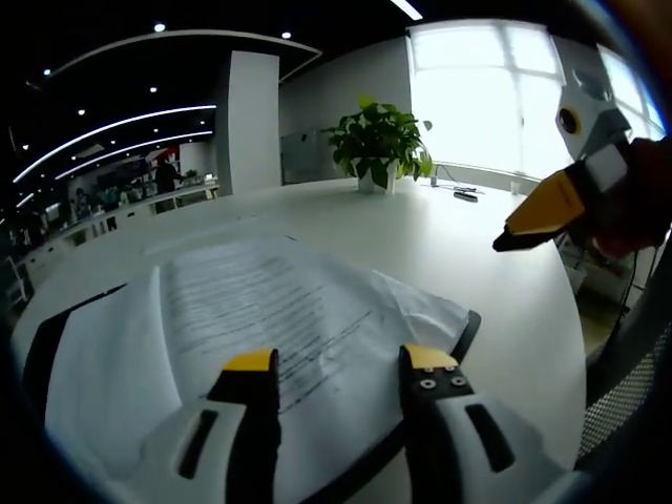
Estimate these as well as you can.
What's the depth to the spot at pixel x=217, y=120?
231.0 centimetres
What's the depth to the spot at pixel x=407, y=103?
195.9 centimetres
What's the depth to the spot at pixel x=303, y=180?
343.8 centimetres
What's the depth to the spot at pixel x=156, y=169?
291.7 centimetres
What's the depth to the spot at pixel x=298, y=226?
39.6 centimetres
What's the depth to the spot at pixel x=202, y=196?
332.1 centimetres
